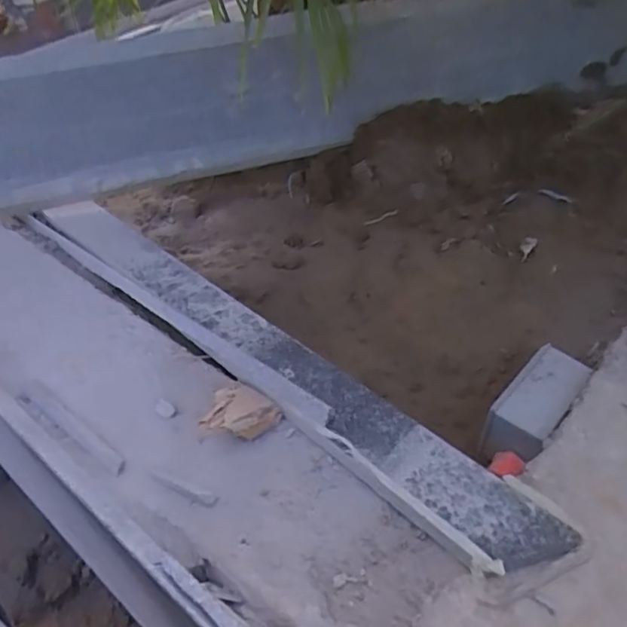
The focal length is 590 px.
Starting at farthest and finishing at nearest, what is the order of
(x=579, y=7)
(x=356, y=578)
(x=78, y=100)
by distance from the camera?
(x=579, y=7) → (x=78, y=100) → (x=356, y=578)

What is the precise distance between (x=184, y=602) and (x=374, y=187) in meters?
0.635

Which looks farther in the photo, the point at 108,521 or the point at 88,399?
the point at 88,399

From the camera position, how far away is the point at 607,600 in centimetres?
40.3

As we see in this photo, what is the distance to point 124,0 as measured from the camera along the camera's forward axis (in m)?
1.196

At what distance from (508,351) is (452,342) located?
0.211ft

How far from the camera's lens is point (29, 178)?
2.784 ft

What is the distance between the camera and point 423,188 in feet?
2.885

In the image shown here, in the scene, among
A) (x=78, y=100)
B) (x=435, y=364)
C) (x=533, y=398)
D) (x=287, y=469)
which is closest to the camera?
(x=287, y=469)

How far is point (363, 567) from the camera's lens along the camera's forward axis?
0.434 meters

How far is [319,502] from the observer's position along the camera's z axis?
0.478 metres

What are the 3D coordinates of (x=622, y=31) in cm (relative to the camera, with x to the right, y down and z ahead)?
(53.0, -48.3, 100.4)

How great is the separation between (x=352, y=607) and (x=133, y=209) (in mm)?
740

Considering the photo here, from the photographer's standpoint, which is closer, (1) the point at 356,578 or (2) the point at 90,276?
(1) the point at 356,578

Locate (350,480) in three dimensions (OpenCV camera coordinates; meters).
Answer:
(0.031, 0.141, 0.494)

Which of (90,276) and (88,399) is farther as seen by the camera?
(90,276)

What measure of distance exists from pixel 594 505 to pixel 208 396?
0.344m

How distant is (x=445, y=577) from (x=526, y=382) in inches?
8.99

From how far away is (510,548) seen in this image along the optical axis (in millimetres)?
414

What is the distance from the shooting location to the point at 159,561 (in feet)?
1.399

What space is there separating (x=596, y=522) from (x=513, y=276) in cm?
38.9

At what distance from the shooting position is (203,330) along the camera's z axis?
62.0cm

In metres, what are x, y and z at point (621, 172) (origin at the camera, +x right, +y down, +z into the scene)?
(0.489, -0.224, 0.931)
